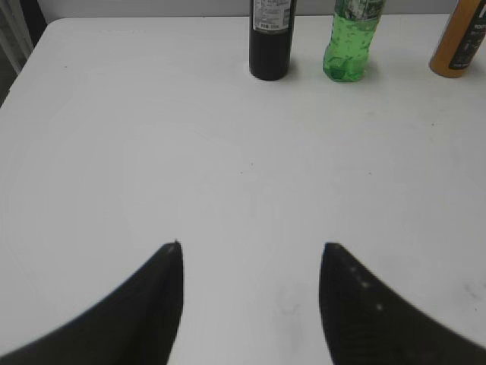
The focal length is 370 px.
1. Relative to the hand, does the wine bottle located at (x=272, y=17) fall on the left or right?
right
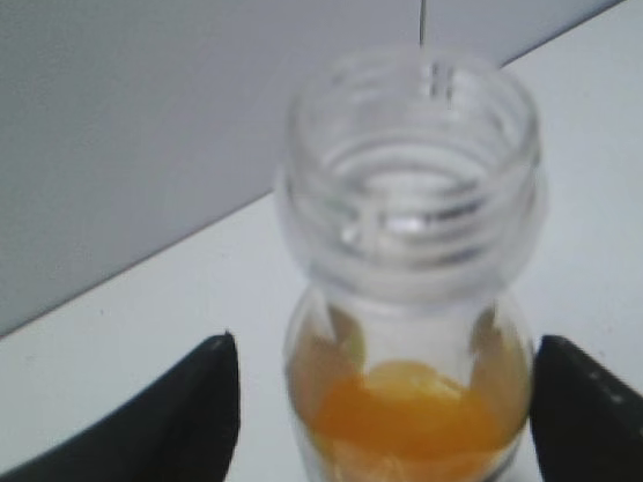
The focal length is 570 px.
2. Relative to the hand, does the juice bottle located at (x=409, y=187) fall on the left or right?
right
